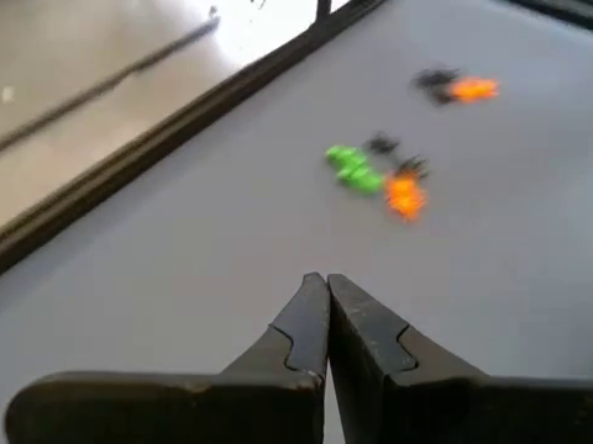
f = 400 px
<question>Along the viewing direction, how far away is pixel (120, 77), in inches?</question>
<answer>Approx. 70.7 inches</answer>
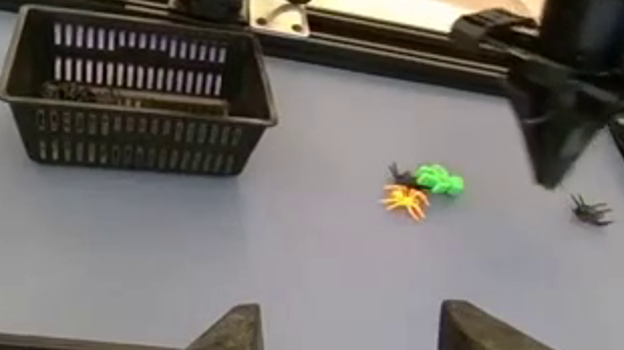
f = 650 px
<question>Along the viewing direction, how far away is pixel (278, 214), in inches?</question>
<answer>Approx. 15.9 inches</answer>
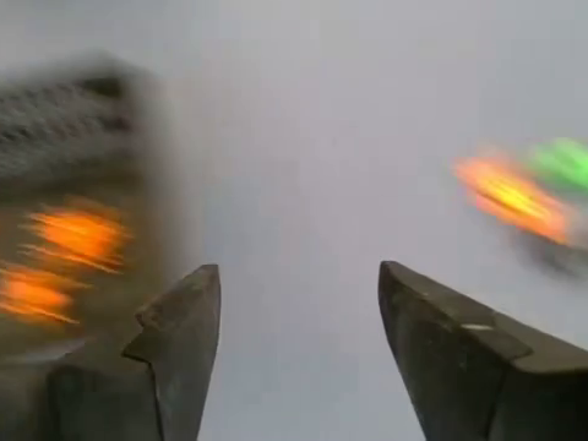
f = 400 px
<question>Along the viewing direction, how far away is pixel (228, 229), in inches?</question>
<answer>Approx. 8.0 inches</answer>
